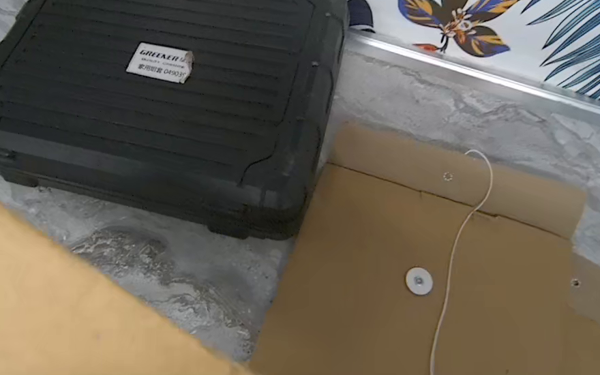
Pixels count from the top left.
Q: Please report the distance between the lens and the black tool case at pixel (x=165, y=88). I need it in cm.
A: 44.5 cm.
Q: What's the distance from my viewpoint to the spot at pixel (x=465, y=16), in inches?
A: 22.2 in.
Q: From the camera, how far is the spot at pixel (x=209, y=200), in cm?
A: 40.1 cm.
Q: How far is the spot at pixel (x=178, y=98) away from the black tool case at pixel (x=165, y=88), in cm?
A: 1.8 cm.
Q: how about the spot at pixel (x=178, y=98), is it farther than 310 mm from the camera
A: Yes.
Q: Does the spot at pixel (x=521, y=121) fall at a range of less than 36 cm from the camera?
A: No.
